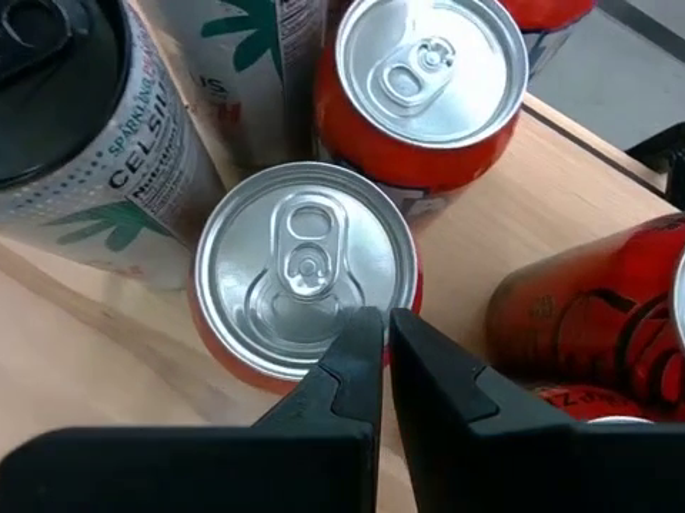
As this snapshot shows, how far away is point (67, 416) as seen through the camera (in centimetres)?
25.6

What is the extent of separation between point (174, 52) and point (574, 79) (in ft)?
4.493

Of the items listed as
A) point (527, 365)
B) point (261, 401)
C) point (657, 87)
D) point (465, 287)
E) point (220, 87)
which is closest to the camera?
point (220, 87)

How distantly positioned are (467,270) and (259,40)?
159mm

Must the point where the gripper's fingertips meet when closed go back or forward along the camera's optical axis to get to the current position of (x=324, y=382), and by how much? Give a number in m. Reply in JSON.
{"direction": "back", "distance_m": 0.040}

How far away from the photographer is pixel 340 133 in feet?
0.430

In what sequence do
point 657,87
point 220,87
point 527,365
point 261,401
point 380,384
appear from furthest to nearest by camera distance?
point 657,87
point 261,401
point 527,365
point 220,87
point 380,384

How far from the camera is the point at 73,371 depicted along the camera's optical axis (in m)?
0.260

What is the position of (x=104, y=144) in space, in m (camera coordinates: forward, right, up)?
(0.085, -0.043, 0.021)

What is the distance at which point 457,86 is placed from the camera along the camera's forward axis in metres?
0.125

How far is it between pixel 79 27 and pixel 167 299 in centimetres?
20.4

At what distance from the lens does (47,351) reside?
10.27 inches

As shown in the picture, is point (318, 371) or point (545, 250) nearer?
point (318, 371)

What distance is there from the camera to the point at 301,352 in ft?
0.357

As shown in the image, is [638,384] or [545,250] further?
[545,250]

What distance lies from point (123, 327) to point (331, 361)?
22.8cm

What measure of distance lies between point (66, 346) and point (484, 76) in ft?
0.847

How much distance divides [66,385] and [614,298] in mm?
271

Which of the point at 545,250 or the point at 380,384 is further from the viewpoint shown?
the point at 545,250

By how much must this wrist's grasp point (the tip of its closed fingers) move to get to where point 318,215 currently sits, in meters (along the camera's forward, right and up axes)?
(0.007, -0.018, 0.028)

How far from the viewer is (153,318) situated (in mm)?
268

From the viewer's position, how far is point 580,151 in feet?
0.844

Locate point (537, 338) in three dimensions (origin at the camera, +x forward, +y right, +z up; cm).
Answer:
(17.5, 7.4, -3.1)

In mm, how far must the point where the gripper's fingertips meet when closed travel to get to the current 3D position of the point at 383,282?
12

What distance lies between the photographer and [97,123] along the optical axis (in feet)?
0.272

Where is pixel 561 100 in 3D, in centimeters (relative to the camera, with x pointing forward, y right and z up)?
(122.5, 59.0, 42.1)

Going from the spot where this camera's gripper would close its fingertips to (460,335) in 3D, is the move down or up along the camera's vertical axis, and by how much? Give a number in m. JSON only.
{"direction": "down", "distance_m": 0.022}
